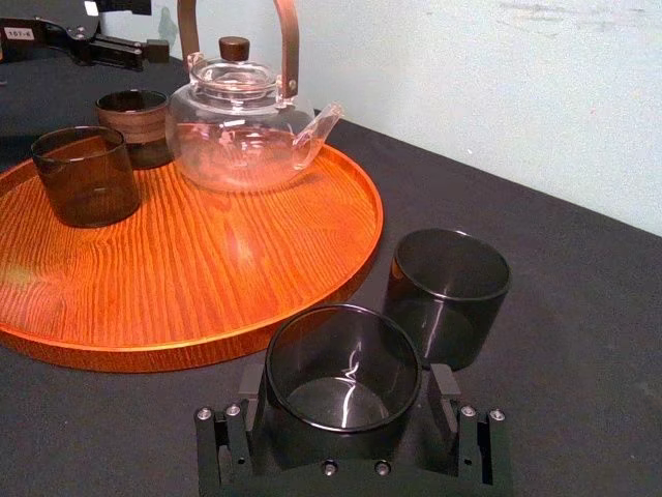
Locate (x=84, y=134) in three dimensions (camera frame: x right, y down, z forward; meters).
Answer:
(-0.209, -0.101, 0.339)

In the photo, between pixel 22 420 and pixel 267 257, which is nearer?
pixel 22 420

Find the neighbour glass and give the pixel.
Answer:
(450, 295)

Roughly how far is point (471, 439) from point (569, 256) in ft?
0.836

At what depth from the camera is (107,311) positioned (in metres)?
0.255

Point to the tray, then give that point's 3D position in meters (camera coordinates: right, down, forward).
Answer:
[206,269], at (-0.092, 0.011, 0.293)

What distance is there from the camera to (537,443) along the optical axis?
20.5 centimetres

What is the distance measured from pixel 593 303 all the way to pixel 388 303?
163 mm

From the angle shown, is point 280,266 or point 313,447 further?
point 280,266

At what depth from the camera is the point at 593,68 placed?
14.41 inches

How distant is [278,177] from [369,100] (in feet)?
0.775

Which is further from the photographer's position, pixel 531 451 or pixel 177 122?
pixel 177 122

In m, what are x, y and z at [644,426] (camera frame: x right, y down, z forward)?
(0.168, 0.092, 0.218)

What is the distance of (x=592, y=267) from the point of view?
1.081 feet

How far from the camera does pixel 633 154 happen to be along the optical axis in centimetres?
37.3

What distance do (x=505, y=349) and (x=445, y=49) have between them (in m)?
0.344

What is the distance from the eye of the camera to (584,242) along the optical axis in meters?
0.358

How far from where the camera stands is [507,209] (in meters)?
0.396

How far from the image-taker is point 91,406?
0.208 m
